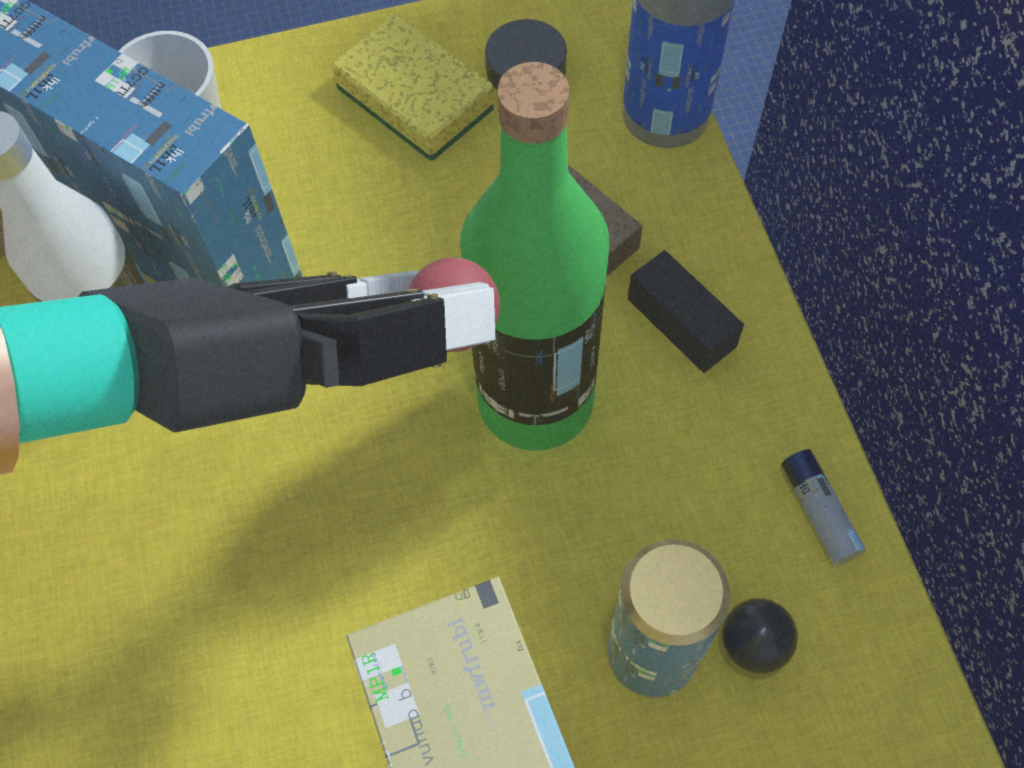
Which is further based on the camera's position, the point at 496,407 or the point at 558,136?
the point at 496,407

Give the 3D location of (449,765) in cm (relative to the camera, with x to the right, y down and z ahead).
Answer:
(-2.0, 12.5, 37.9)

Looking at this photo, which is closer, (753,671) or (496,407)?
(753,671)

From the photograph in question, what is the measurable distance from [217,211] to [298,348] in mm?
275

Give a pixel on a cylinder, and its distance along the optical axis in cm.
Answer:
(523,47), 85.9 cm

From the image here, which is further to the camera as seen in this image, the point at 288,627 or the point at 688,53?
the point at 688,53

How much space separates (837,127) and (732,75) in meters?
0.76

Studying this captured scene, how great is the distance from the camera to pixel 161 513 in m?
0.73

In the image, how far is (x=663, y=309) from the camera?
751 millimetres

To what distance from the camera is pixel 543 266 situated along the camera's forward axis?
559mm

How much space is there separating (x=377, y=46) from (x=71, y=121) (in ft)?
0.89

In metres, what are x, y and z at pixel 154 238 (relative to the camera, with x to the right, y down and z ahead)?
(-0.223, -0.091, 0.723)

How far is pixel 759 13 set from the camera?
179.0 cm

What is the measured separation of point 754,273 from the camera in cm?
79.5

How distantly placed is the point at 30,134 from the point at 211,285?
12.09 inches

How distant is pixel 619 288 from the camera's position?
792 mm

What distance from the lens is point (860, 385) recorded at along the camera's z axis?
111.6cm

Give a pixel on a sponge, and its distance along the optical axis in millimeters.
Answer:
(413,86), 838 millimeters

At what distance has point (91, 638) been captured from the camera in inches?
27.31
